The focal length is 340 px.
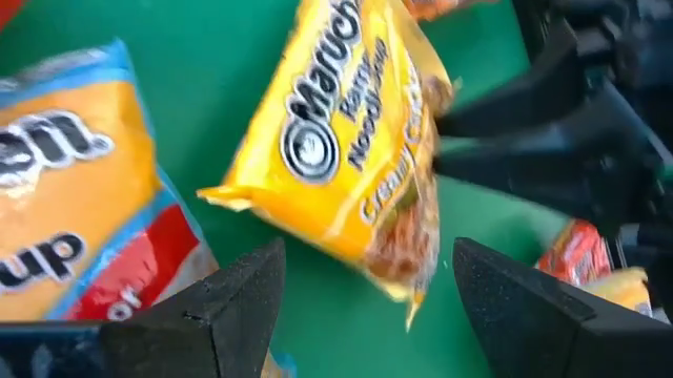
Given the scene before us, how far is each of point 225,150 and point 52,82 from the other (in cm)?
5.8

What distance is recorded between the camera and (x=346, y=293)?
0.163 meters

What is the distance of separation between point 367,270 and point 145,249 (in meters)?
0.070

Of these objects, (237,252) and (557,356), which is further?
(237,252)

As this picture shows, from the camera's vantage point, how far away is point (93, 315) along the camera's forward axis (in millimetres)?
73

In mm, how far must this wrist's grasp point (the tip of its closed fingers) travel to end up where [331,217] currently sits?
17

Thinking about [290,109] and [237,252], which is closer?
[290,109]

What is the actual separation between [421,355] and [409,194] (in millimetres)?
112

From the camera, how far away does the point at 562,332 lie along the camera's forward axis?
6.1 cm

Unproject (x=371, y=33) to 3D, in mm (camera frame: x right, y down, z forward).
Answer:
(13, -62, 133)

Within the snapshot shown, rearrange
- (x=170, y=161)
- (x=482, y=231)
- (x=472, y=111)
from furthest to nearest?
(x=482, y=231)
(x=472, y=111)
(x=170, y=161)

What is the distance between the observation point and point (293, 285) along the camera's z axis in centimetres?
14.5

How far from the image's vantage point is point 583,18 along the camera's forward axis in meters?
0.173

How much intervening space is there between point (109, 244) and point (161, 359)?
0.046 meters

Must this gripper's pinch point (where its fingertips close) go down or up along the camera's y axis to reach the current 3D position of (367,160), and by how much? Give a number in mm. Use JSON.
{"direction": "up", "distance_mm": 30}

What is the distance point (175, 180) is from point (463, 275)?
10.0cm

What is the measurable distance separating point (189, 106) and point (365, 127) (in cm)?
6.5

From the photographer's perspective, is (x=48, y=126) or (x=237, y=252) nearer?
(x=48, y=126)

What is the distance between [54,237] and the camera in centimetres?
7.2

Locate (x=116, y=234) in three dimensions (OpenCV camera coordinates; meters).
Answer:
(-0.053, 0.010, 0.080)

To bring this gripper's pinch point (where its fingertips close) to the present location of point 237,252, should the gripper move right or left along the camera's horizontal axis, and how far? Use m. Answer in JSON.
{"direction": "left", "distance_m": 0.049}

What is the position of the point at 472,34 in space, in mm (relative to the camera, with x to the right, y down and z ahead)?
(110, -130, 278)

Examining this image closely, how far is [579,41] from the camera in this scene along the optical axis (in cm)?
15.4

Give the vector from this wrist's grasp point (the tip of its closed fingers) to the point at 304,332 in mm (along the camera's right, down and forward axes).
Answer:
(-25, 41, 36)

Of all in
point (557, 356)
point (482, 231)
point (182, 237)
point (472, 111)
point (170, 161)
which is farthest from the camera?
point (482, 231)

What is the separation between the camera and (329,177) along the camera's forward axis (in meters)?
0.106

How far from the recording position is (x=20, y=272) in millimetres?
67
